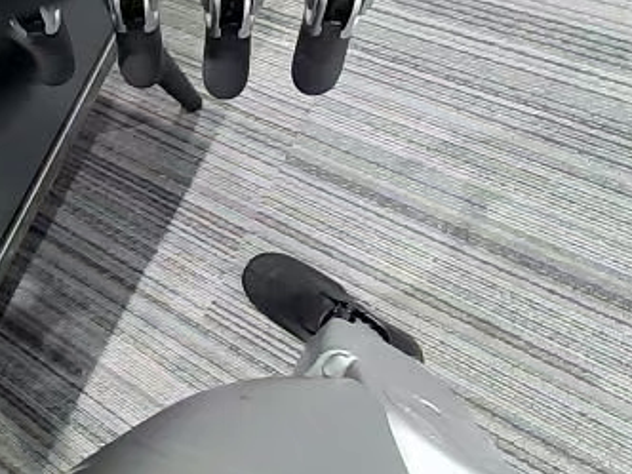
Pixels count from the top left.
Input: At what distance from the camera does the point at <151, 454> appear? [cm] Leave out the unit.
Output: 13.0
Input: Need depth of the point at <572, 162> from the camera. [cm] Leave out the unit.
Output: 60.8
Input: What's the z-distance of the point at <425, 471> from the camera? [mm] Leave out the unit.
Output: 289
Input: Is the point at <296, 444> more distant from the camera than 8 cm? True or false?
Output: True.
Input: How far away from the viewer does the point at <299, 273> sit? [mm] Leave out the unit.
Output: 595
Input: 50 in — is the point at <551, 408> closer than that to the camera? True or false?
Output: True.
